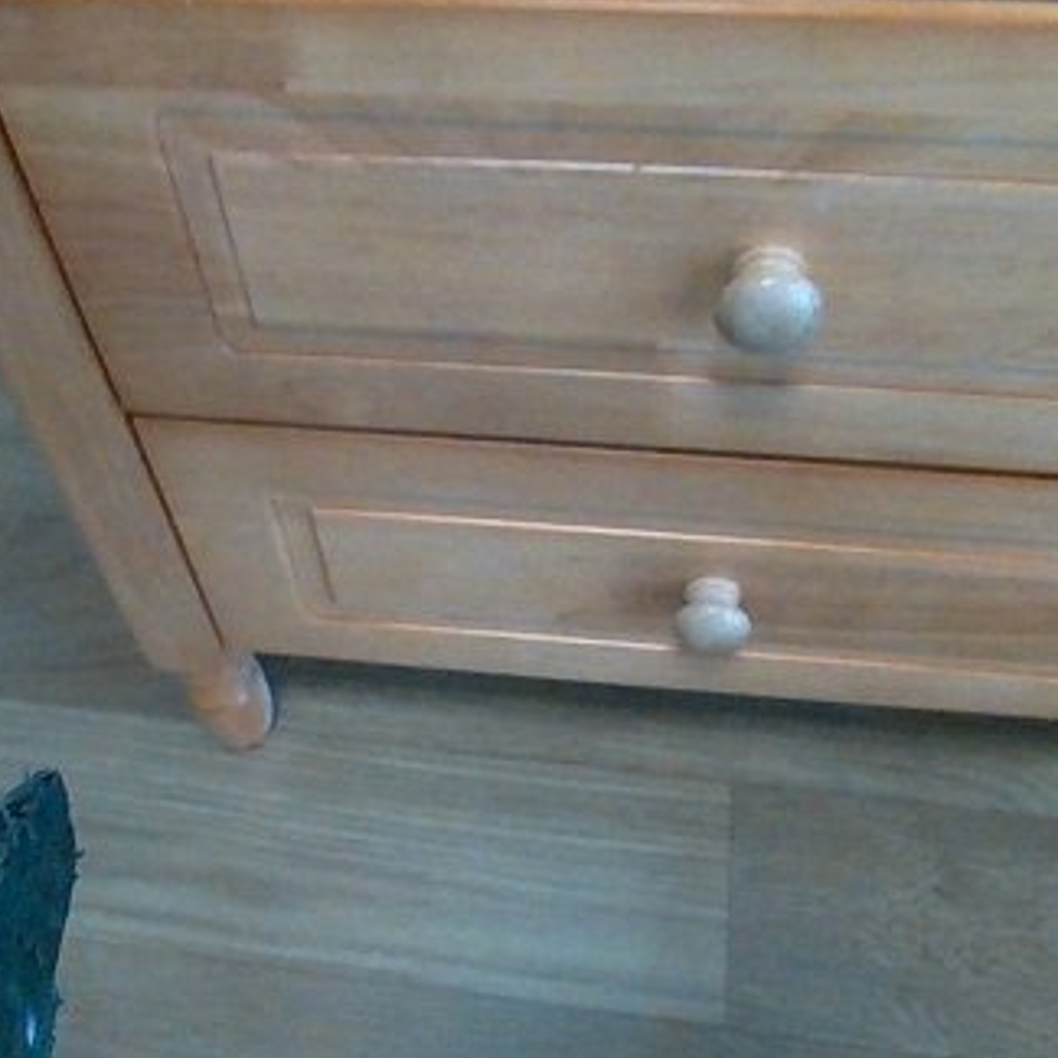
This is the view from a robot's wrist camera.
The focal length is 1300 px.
With the gripper fingers opening to 40 millimeters, is the pale round knob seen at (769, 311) narrow enough to fit between them? True or false?
=> true
To place the drawer seen at (899, 589) at the pale round knob, would a person move it down or up in the picture?
=> up
which way must the drawer seen at (899, 589) travel sideways to end up centred in the photo?
=> left
